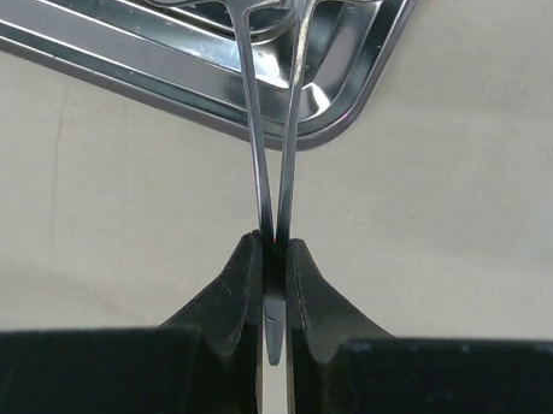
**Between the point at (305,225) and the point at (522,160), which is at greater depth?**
The point at (305,225).

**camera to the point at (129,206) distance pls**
Around 9.5 inches.

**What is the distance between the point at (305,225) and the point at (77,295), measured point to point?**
Around 5.7 inches.

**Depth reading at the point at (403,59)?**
Around 7.4 inches.

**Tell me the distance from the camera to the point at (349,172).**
Around 8.6 inches.

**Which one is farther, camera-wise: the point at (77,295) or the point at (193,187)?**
The point at (77,295).

